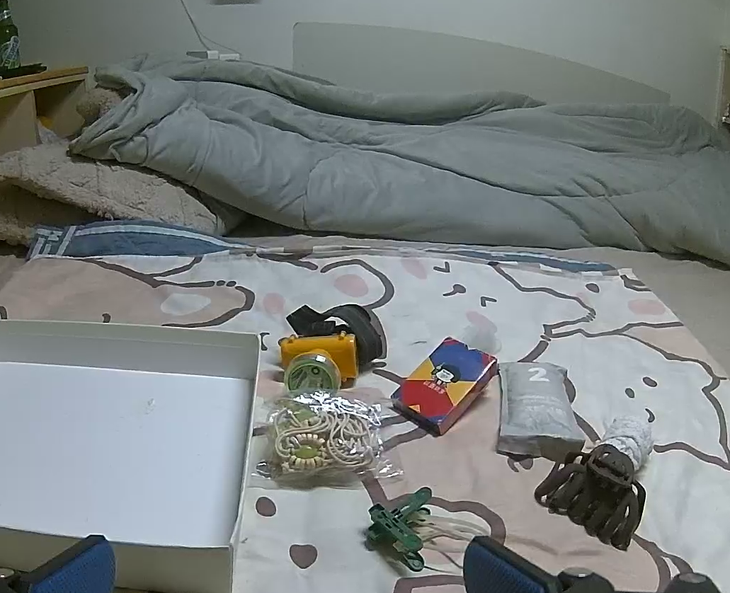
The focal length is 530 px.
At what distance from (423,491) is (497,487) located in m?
0.069

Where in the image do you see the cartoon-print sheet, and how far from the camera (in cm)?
(680, 411), 51.7 cm

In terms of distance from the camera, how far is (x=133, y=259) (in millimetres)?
750

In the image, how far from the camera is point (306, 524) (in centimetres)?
34.7

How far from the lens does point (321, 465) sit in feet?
1.238

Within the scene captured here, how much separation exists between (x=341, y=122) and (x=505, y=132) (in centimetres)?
50.9

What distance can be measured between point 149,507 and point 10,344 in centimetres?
27.3

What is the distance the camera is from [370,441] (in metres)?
0.392

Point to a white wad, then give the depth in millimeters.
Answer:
[627, 439], 422 millimeters

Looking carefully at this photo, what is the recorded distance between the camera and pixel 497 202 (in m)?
1.134

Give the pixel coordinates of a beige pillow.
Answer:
[64, 192]

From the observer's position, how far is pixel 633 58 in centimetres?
161.8

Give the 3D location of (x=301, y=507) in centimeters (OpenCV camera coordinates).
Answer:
(-4.5, 15.4, 36.1)

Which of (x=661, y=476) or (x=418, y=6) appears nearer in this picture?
(x=661, y=476)

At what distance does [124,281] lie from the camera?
0.689 metres

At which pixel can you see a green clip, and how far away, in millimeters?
(397, 524), 334 millimeters

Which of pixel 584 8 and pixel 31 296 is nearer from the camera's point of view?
pixel 31 296

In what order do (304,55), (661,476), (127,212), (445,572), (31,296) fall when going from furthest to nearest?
(304,55), (127,212), (31,296), (661,476), (445,572)

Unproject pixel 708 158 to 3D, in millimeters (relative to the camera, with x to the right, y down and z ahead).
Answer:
(1191, -546, 1512)

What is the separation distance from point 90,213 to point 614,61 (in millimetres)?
1746

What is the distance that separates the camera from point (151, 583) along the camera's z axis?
0.848 feet

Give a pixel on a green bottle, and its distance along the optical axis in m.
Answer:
[6,36], 0.943 m

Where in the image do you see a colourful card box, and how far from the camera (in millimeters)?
[443,386], 476 millimeters
